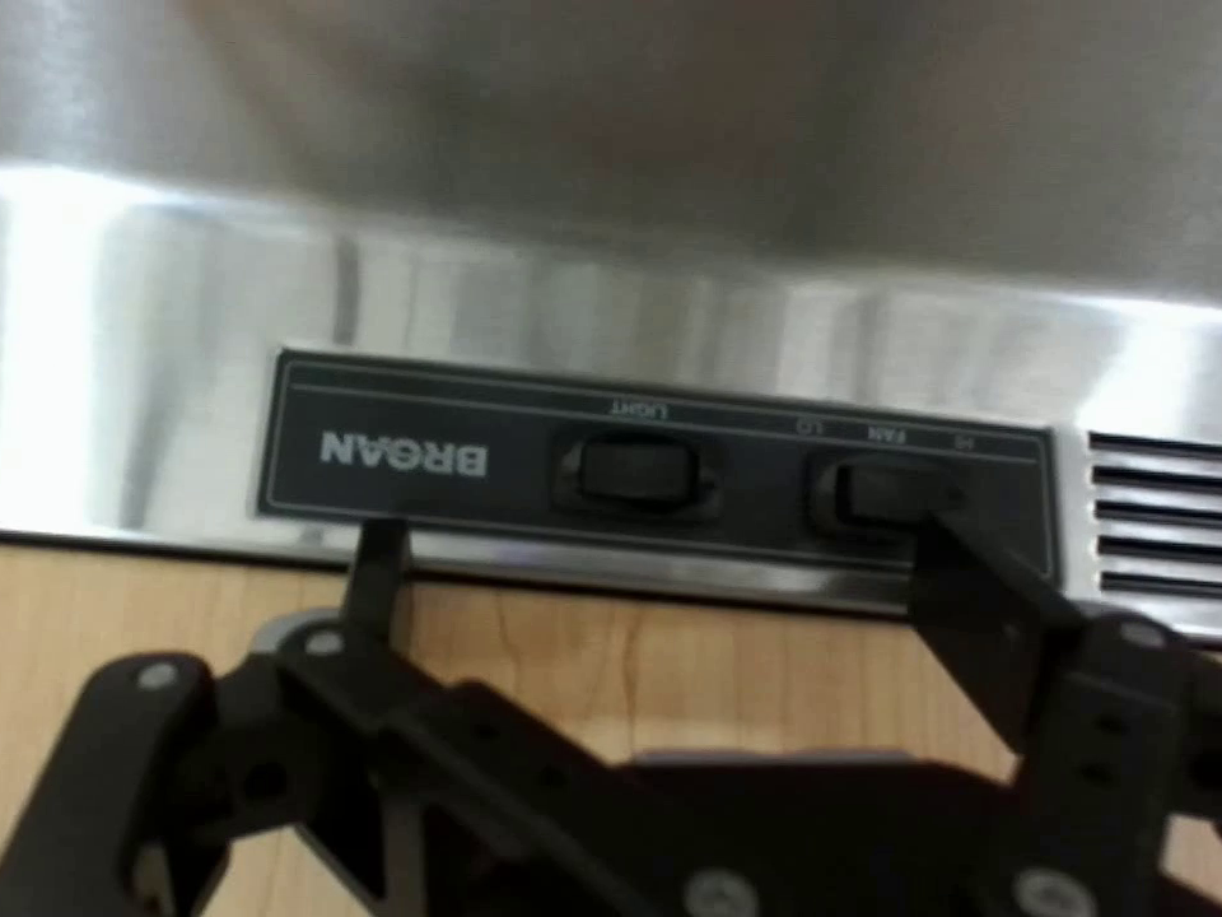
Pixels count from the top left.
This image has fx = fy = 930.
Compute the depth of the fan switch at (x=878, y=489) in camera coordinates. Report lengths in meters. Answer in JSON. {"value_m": 0.167}
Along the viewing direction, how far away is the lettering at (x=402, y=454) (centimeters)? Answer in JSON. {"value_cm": 16.5}
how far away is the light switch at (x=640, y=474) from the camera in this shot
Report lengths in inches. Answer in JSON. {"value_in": 6.5}
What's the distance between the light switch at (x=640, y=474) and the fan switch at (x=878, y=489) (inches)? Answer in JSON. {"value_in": 1.7}
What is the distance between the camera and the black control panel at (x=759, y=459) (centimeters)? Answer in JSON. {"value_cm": 17.0}
